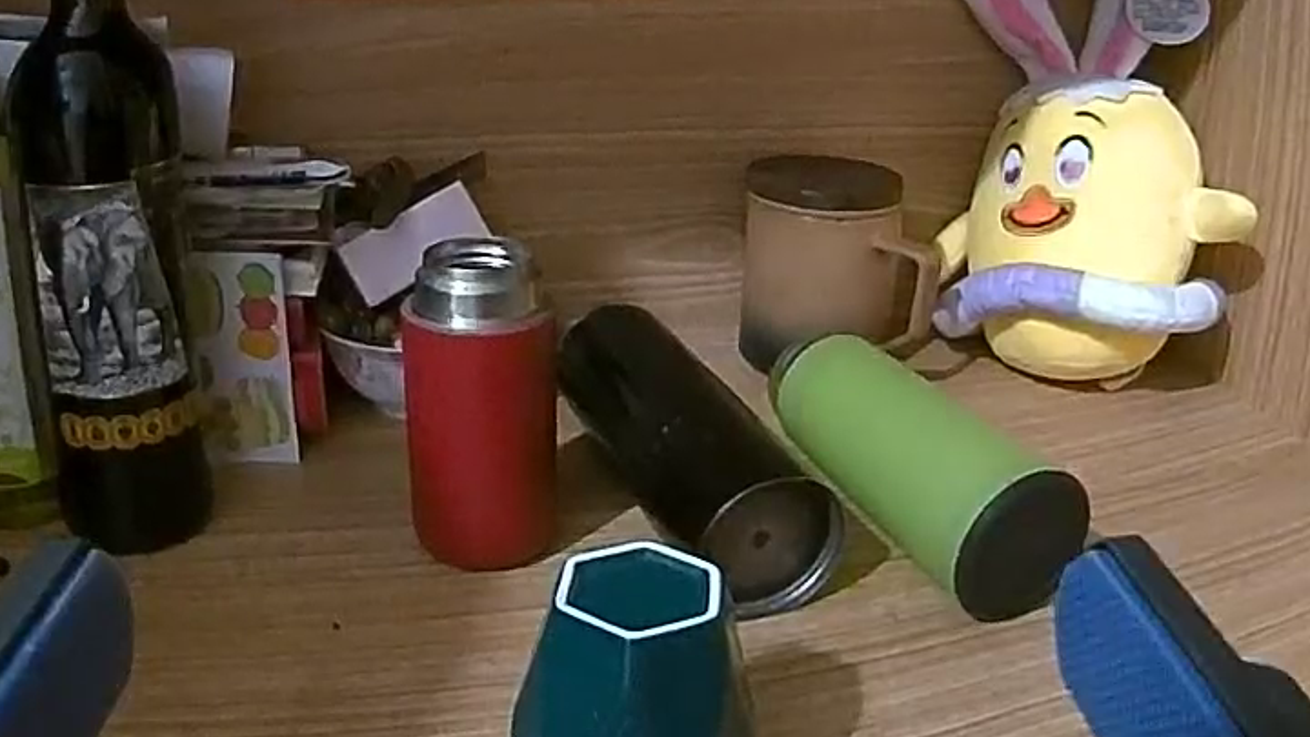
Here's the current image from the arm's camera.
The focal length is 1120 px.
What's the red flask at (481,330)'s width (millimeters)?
58 millimeters
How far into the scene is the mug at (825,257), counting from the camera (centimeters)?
59.0 centimeters
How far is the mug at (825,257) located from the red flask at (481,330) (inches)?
9.6 inches
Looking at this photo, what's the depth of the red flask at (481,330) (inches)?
16.2 inches
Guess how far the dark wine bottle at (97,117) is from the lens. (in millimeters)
389 millimeters
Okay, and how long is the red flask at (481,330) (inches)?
5.3 inches
